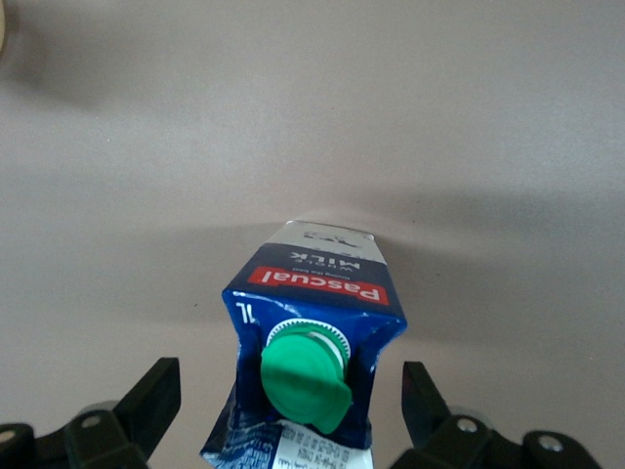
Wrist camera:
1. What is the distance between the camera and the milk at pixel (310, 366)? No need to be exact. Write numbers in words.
five inches
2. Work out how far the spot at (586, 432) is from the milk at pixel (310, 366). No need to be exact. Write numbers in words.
fourteen inches
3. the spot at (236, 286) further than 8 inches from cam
no
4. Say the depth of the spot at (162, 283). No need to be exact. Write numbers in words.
fourteen inches
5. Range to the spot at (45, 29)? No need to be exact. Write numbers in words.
twelve inches
